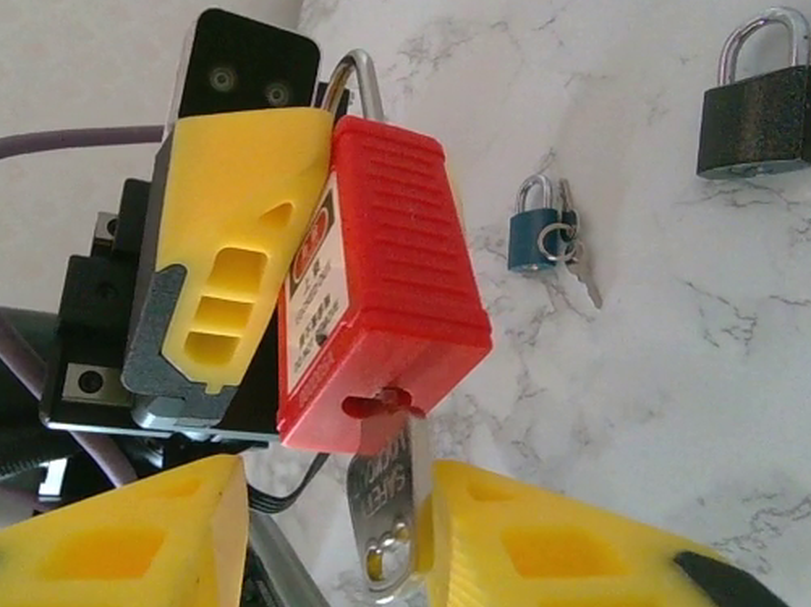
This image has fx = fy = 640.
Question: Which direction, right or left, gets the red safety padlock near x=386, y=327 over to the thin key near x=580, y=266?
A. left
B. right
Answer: B.

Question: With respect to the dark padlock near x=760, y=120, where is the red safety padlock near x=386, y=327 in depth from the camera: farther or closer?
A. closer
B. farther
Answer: A.

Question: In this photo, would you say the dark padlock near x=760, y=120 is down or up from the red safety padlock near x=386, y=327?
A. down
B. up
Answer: B.

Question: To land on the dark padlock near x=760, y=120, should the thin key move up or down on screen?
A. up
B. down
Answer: A.

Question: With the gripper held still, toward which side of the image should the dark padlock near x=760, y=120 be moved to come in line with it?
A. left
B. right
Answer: A.

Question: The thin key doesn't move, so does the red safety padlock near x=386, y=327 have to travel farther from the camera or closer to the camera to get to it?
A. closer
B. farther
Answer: B.

